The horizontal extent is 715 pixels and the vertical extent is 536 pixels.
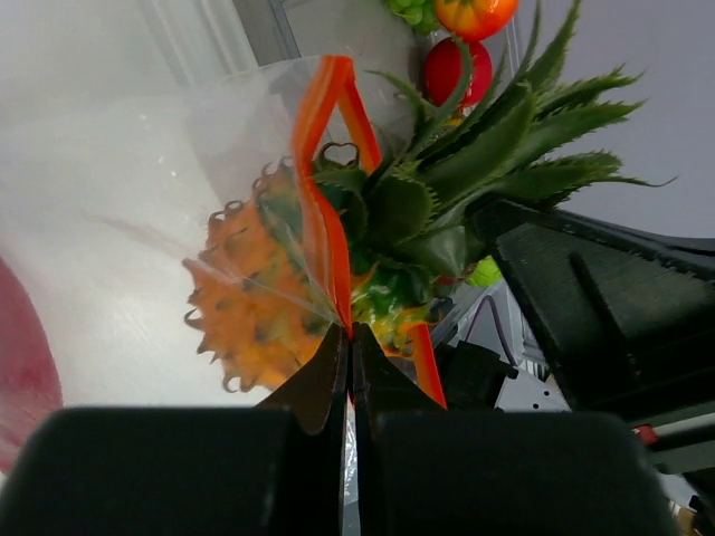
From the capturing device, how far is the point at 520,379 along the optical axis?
485mm

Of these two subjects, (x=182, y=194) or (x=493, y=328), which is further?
(x=493, y=328)

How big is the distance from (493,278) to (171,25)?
1.307 feet

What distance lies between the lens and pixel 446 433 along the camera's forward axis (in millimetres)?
33

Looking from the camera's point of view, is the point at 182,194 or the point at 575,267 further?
the point at 182,194

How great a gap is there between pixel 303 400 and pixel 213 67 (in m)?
0.34

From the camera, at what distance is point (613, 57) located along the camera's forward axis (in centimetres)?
51.5

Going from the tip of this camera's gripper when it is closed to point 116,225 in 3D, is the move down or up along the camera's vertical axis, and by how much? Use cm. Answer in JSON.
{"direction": "up", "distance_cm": 5.4}

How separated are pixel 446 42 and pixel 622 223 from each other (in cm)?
37.0

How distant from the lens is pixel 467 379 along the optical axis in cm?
50.6

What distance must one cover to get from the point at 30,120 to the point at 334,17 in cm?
27.6

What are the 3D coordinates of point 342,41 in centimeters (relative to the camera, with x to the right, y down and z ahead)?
(-1.7, -22.7, 42.7)

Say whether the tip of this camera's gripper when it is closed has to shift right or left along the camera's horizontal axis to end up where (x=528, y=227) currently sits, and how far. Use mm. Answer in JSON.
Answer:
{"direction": "right", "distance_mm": 62}

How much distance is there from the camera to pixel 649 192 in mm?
574

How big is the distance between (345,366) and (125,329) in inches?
11.44

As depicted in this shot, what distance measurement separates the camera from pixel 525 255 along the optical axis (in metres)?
0.16

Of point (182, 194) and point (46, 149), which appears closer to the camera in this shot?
point (46, 149)

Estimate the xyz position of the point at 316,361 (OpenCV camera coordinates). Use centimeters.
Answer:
(-1.0, 2.1, 10.4)

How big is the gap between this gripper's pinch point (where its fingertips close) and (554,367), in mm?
81

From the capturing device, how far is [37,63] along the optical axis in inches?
10.65

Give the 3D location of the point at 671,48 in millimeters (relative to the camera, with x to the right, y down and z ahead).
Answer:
(345, -247, 476)

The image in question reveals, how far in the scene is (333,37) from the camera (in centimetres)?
41.8

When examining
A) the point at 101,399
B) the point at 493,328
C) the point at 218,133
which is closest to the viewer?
the point at 101,399

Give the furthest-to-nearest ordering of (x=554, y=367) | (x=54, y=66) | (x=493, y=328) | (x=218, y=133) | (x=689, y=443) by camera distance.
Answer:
(x=493, y=328) > (x=218, y=133) > (x=54, y=66) > (x=554, y=367) > (x=689, y=443)

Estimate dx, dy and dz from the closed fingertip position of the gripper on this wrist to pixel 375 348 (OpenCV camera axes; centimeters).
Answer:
(0.6, 0.1, -3.7)

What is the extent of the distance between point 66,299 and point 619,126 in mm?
628

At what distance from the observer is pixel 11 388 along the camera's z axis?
0.938 feet
